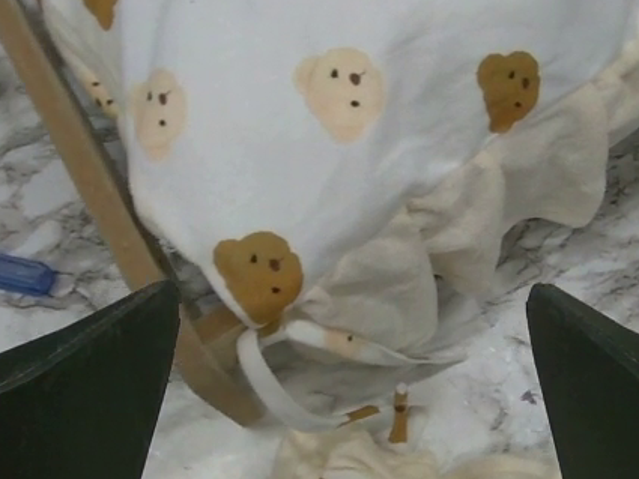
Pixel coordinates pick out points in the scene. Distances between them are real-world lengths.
What's the distance between pixel (575, 0) and pixel (457, 30)? No need to be exact. Tell me briefly.
Answer: Roughly 6 centimetres in a straight line.
Estimate how far from the lens pixel (575, 0) is. No need to be exact. Answer in a sentence.
Answer: The camera is 26 centimetres from pixel (575, 0).
What's the depth of pixel (369, 281) in this frame? No need to be exact. Tell me briefly.
Answer: Roughly 26 centimetres.
